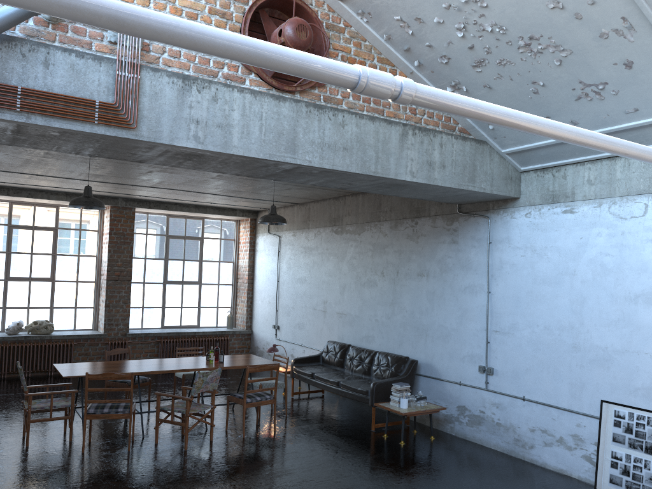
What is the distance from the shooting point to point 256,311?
14.3 meters

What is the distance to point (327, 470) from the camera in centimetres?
667

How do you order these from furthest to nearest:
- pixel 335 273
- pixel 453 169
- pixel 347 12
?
pixel 335 273
pixel 453 169
pixel 347 12

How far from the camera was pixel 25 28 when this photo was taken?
15.0 ft

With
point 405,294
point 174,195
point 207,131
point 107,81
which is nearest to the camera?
point 107,81

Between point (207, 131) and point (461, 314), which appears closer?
point (207, 131)

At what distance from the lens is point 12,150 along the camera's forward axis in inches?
312

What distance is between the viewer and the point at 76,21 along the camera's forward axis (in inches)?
68.5

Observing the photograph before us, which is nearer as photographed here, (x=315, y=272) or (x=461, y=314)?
(x=461, y=314)

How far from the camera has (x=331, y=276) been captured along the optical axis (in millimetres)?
11434

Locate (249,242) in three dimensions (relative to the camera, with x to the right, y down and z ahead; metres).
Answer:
(-1.98, -0.04, 14.55)

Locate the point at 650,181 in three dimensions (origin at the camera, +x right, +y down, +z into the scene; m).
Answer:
(3.52, -0.69, 6.14)

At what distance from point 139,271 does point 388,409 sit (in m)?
8.17

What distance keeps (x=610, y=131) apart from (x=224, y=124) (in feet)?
13.5

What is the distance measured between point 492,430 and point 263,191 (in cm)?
601

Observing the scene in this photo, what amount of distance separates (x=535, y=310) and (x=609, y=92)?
289 cm

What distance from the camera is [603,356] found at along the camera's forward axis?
255 inches

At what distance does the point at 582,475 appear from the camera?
21.7ft

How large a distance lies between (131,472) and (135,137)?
3.84m

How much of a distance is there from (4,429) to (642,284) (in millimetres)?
8389

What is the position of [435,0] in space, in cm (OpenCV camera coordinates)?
(107, -237, 548)

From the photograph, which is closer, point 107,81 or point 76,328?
point 107,81

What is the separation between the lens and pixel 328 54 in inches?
238
